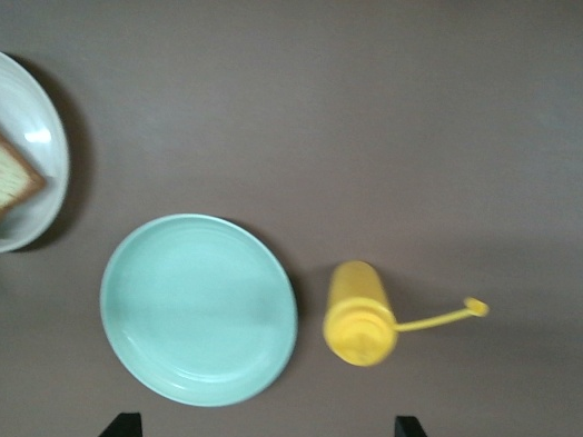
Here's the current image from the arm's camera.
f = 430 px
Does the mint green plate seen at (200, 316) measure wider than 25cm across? No.
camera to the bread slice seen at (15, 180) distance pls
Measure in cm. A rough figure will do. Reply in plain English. The depth is 42cm.
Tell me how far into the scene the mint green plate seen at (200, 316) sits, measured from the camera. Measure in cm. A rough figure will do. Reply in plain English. Maybe 45cm.
